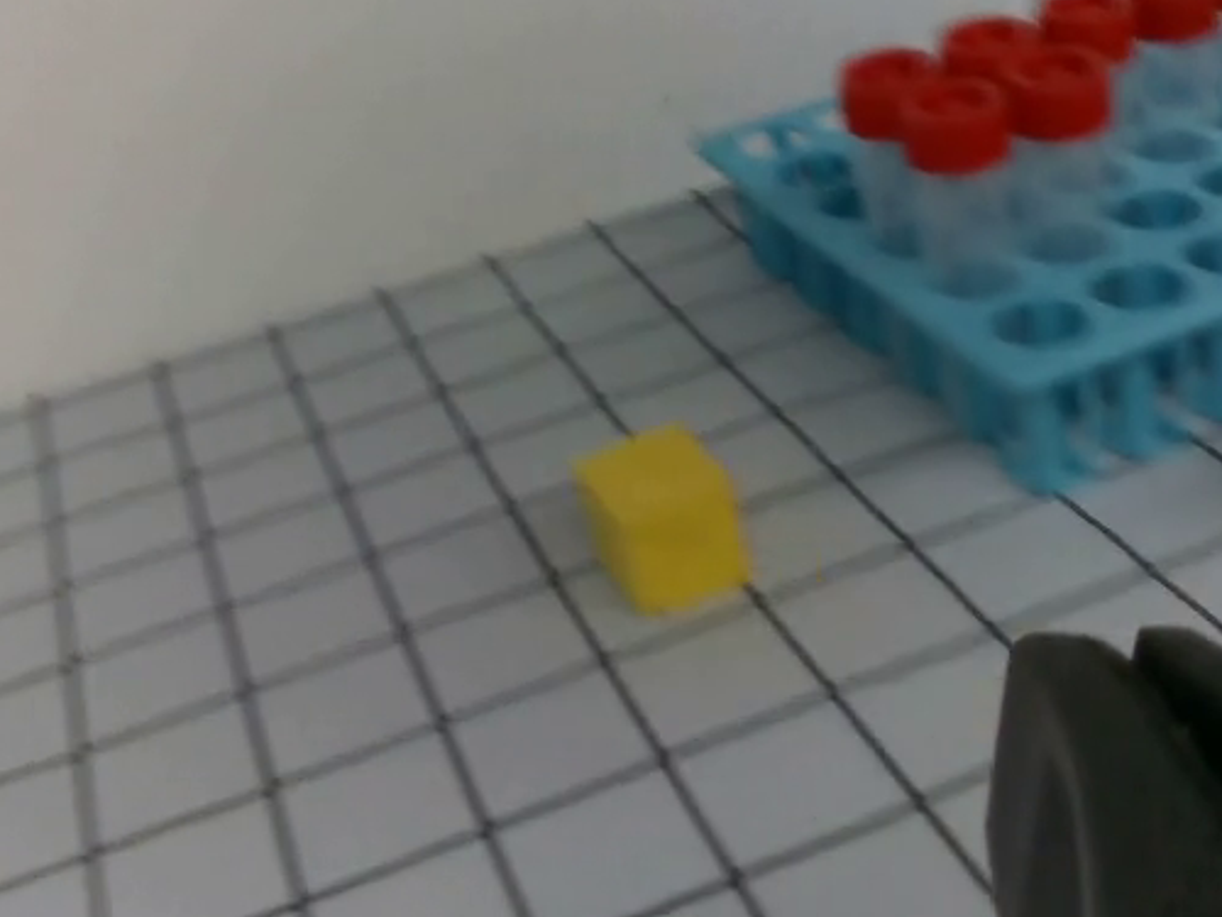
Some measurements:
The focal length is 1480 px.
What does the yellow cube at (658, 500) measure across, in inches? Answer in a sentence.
The true width of the yellow cube at (658, 500) is 1.7 in.
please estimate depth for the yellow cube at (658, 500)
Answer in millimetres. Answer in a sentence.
The range from the camera to the yellow cube at (658, 500) is 408 mm.
